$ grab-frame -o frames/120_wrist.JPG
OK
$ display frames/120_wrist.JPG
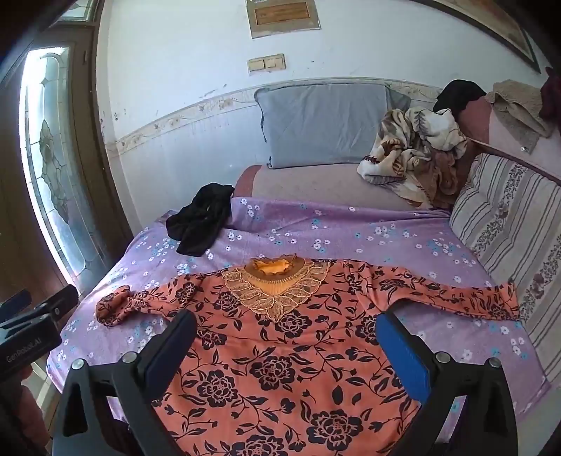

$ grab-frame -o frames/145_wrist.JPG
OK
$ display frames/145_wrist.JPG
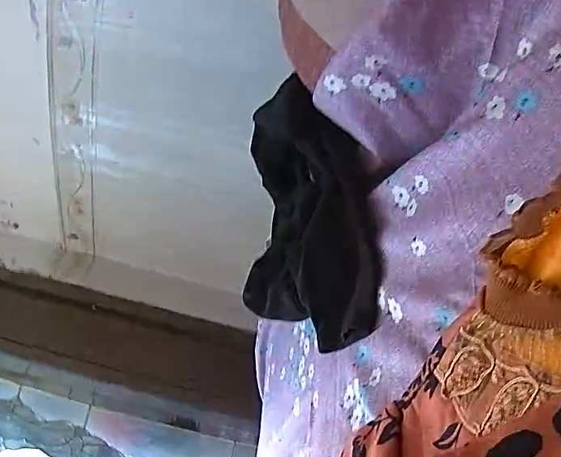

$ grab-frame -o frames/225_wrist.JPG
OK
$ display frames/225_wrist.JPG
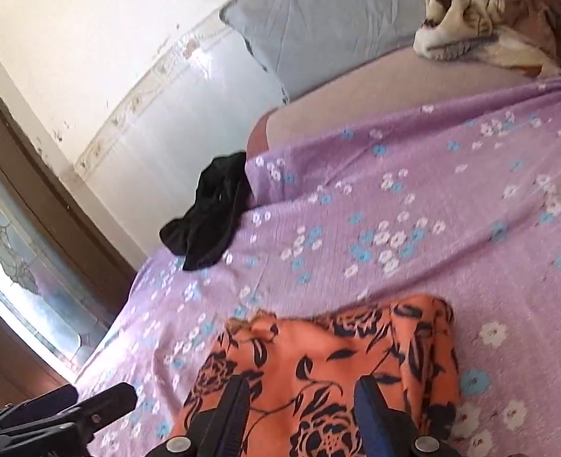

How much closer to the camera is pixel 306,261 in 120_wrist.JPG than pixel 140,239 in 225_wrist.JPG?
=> 80 centimeters
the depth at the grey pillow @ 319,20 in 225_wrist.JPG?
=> 68 centimeters
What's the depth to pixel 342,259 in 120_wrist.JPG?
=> 57 centimeters
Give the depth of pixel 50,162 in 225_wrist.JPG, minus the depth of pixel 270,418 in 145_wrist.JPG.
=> 40 centimeters
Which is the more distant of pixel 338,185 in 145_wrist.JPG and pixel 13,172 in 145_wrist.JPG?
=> Pixel 13,172 in 145_wrist.JPG
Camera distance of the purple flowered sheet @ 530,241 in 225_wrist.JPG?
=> 25 centimeters
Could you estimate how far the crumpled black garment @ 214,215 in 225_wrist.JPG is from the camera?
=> 77 centimeters
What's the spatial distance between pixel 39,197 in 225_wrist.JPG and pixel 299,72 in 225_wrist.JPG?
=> 112 centimeters
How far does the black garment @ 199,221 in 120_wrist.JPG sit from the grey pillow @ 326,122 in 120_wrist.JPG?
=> 62 centimeters
